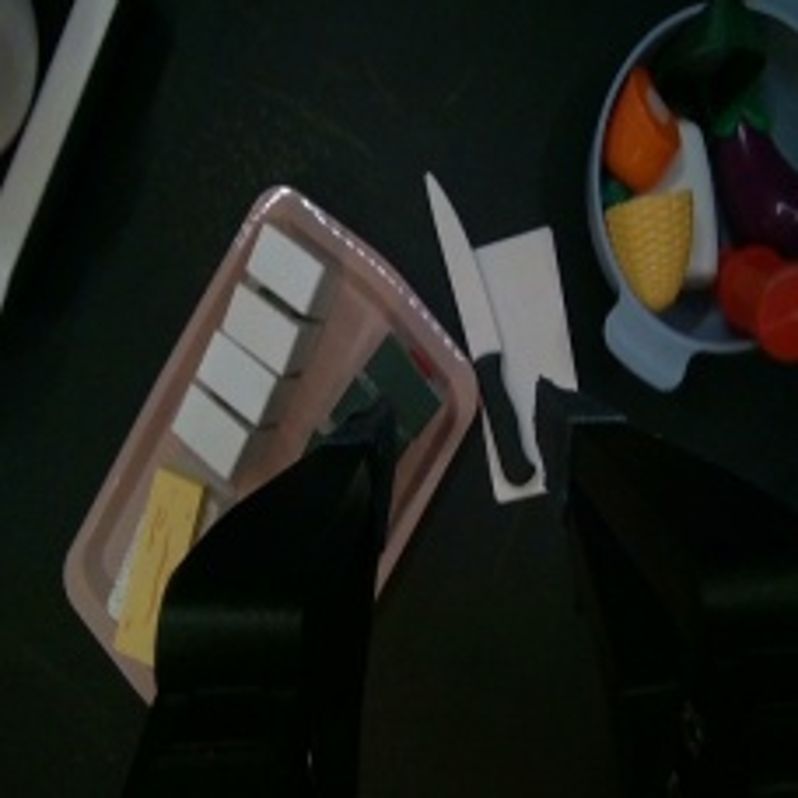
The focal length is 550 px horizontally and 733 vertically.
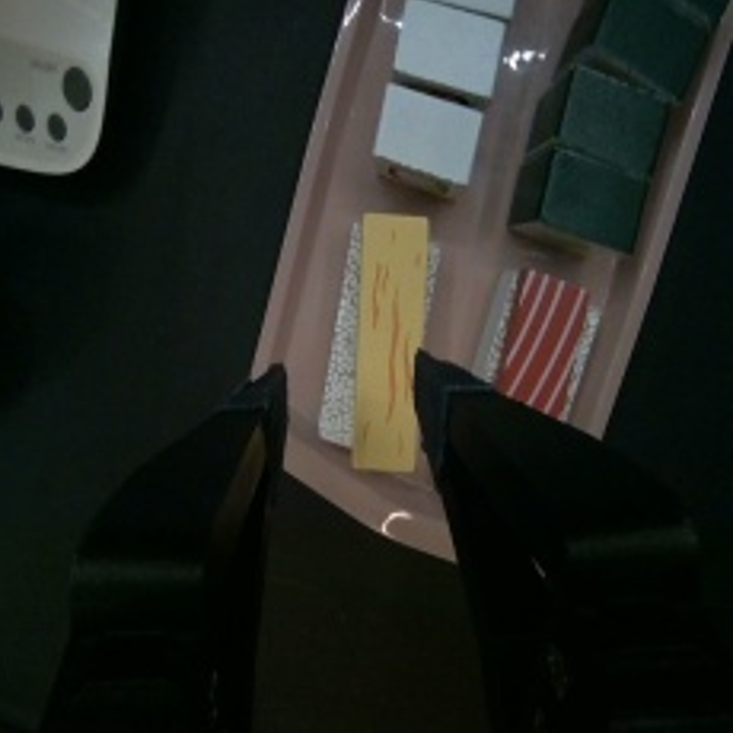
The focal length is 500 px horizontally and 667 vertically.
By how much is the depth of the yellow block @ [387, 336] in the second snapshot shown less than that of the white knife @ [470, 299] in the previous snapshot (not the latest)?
9.7 cm
